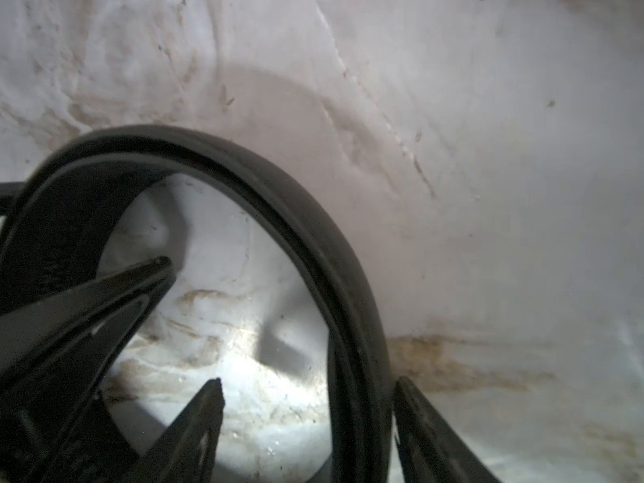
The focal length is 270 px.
Q: In this picture, how far from the camera is pixel 110,391?
[A] 0.03 metres [B] 0.06 metres [C] 0.13 metres
A: [C] 0.13 metres
Q: Estimate how far from the lens pixel 497,403 is.
[A] 0.09 metres [B] 0.17 metres
A: [A] 0.09 metres
Q: distance from camera to pixel 412,106?
[A] 0.14 metres [B] 0.09 metres
A: [B] 0.09 metres
Q: How far are pixel 412,106 and pixel 410,177 from each other in m? Round it.
A: 0.02 metres
Q: How far does the camera sit from pixel 27,200?
[A] 0.09 metres [B] 0.15 metres [C] 0.25 metres
A: [A] 0.09 metres
Q: Looking at this photo, is pixel 408,411 farther from the camera than pixel 148,256?
[A] No [B] Yes
A: [A] No
